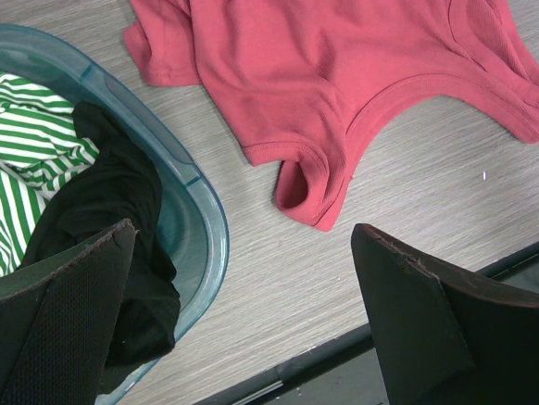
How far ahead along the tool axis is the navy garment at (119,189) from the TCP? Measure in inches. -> 3.1 inches
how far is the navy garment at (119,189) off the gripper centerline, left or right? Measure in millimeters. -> 91 millimeters to the left
